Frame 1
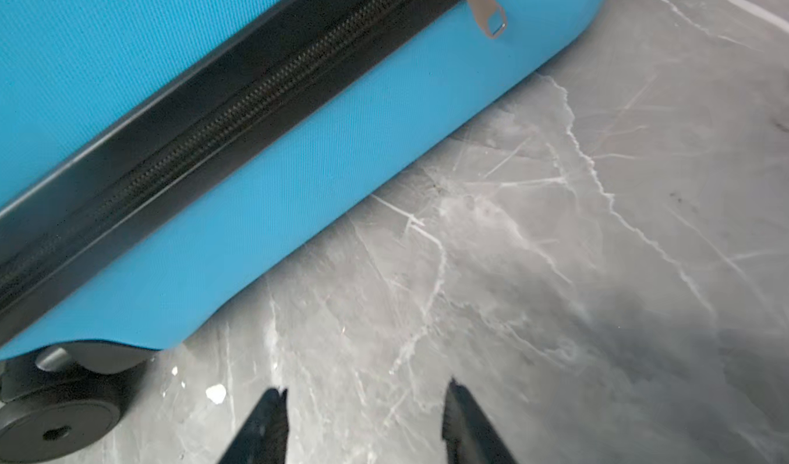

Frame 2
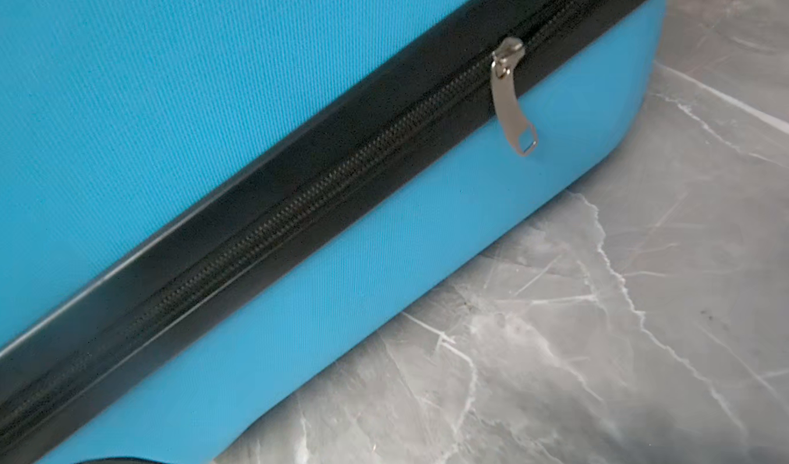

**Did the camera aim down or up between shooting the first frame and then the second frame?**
Up

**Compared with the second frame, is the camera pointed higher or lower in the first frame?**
Lower

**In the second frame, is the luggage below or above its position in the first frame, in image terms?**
Below

